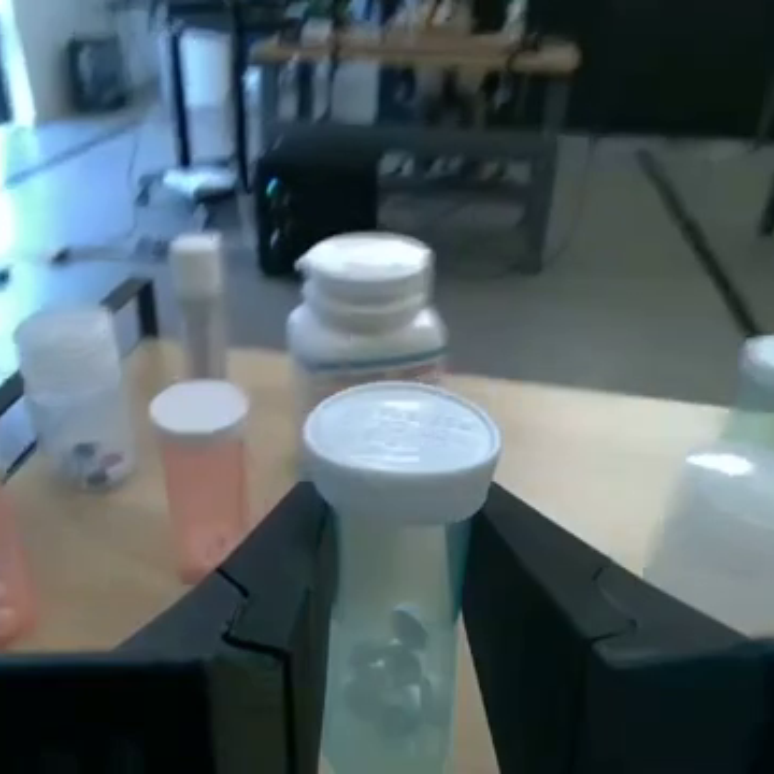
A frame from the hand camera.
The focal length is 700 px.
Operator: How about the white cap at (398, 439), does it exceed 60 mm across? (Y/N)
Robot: N
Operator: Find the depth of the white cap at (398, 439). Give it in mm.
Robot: 92 mm
